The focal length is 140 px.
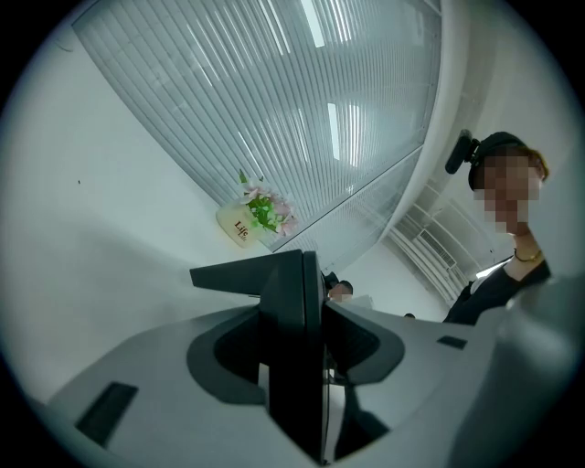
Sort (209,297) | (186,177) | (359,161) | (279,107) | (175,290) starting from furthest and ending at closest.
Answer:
(359,161), (279,107), (186,177), (209,297), (175,290)

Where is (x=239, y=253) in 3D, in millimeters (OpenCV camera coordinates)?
(-125, 47, 315)

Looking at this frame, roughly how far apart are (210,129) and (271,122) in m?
0.17

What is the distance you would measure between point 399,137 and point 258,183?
100.9 cm

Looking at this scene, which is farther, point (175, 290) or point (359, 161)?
point (359, 161)

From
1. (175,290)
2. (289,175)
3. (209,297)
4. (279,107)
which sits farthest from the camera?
(289,175)

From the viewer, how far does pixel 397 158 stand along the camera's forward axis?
2.570 ft

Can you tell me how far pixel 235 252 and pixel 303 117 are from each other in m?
0.44

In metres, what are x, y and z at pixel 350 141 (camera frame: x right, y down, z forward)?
(0.253, -0.407, 0.510)

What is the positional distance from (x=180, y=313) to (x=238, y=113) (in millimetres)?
410

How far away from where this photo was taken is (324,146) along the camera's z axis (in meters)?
0.48

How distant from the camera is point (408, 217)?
93.24 inches

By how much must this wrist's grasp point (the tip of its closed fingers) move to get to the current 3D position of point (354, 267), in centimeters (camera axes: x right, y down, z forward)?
(124.9, 62.5, 252.2)

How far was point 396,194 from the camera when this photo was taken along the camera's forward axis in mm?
1304

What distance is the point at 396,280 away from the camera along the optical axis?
2.39 meters

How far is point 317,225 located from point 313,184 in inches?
11.69

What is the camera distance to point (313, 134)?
416mm

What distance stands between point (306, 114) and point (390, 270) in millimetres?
3153

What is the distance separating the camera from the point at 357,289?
245.3 cm

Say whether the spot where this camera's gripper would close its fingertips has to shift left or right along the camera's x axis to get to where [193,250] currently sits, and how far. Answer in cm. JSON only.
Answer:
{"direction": "left", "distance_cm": 14.5}

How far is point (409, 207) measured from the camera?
7.105 ft

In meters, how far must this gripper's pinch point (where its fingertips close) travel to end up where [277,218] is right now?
0.20

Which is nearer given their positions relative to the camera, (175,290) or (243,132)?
(175,290)

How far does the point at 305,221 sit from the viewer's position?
765 millimetres

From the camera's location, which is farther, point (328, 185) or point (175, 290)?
point (328, 185)

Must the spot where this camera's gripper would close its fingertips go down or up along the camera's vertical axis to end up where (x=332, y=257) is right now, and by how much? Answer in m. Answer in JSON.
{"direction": "down", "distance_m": 0.207}

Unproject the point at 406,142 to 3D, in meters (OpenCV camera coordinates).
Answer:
(0.833, -0.676, 0.725)
